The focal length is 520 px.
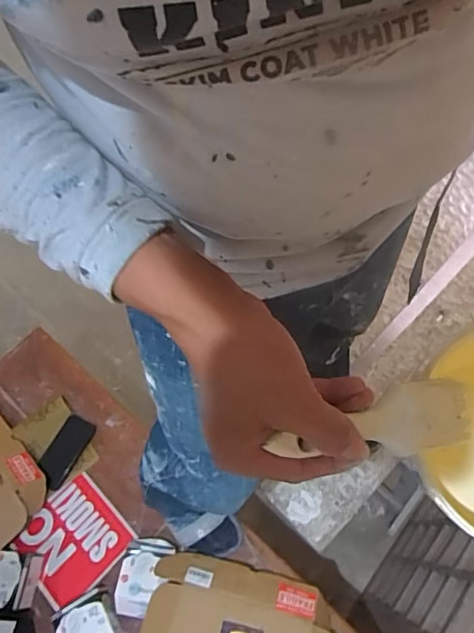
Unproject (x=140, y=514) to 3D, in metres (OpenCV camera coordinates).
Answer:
(-0.194, 0.402, 1.108)

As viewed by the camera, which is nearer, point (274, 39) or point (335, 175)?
point (274, 39)

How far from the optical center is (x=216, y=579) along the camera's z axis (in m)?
1.01

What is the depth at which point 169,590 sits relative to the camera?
3.295 ft

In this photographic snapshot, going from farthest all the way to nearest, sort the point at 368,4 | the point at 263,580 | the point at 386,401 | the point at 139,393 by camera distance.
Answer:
the point at 139,393 → the point at 263,580 → the point at 386,401 → the point at 368,4

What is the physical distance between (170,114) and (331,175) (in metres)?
0.09

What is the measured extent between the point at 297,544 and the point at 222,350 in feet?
5.97

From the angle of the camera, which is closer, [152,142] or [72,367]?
[152,142]

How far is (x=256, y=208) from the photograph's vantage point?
0.30 metres

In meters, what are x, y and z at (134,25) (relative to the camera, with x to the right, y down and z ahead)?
(-0.040, -0.116, 0.202)

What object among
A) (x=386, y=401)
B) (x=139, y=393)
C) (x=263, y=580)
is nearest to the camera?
(x=386, y=401)

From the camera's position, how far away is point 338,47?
22.0 cm

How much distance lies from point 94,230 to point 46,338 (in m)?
1.07

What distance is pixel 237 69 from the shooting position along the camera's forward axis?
0.744 ft

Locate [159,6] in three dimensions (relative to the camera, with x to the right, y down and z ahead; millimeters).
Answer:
(-30, -120, 196)

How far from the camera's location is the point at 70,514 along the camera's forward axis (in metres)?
1.13

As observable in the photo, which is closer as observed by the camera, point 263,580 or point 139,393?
point 263,580

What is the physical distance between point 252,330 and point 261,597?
855 mm

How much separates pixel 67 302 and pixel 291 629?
1.46 meters

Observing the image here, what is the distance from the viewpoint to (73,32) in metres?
0.21

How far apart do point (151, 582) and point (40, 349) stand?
58.0 cm

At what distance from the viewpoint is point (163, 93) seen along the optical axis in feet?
0.85

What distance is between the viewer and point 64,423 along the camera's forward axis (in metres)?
1.19
